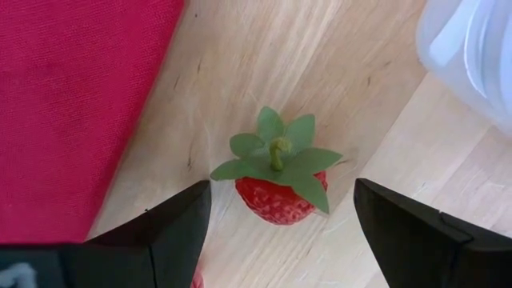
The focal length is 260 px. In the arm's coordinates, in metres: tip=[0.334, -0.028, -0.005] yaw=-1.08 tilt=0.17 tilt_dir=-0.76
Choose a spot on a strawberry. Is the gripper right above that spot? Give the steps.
Strawberry: pixel (277, 188)
Spot straight below the gripper: (282, 189)
Gap right in the picture ≈ -0.009 m
Gap up in the picture ≈ 0.014 m
Picture right, in the arm's axes = (cos(yaw), sin(yaw)) = (cos(-1.08), sin(-1.08)) = (0.471, -0.882)
Picture up, in the arm's axes = (-sin(yaw), cos(yaw)) = (0.882, 0.471)
Move = gap right · picture right + gap up · picture up = -0.009 · (0.471, -0.882) + 0.014 · (0.882, 0.471) = (0.008, 0.015) m
New position = tip + move = (0.334, -0.028) + (0.008, 0.015) = (0.342, -0.013) m
Length of the move = √(0.008² + 0.015²) = 0.017 m
Lined up (within 0.02 m)? 0.017 < 0.02, so yes
